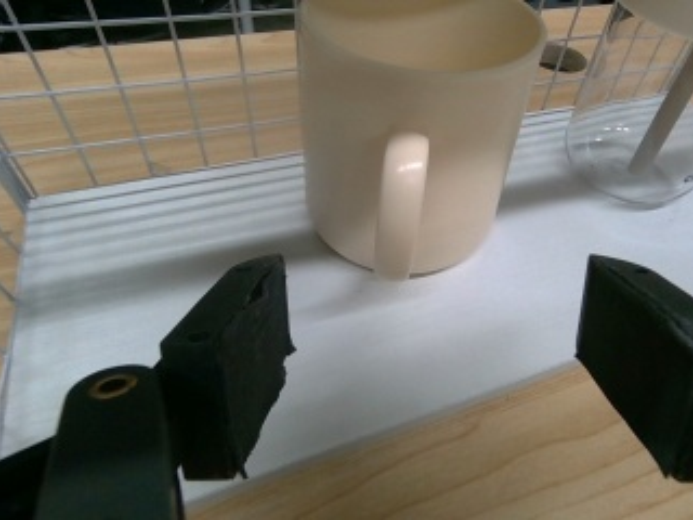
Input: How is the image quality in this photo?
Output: The image is slightly soft and grainy, but the main objects are easy to make out.
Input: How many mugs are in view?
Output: One mug
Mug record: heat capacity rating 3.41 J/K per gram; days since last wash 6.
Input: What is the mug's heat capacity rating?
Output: 3.41 J/K per gram
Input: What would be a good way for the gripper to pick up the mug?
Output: Grip it by its handle
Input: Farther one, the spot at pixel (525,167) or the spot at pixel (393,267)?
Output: Farther: the spot at pixel (525,167)
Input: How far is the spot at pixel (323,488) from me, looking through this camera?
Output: Roughly 16 cm.
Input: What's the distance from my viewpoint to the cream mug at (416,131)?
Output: 14 cm, roughly.
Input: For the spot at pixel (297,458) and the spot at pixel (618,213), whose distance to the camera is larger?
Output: The spot at pixel (618,213) is the more distant one.
